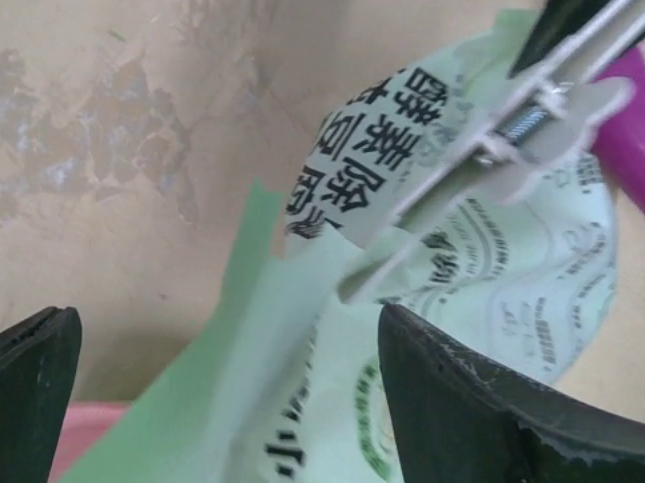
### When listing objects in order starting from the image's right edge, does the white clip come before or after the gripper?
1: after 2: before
2

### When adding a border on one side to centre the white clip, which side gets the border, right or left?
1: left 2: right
2

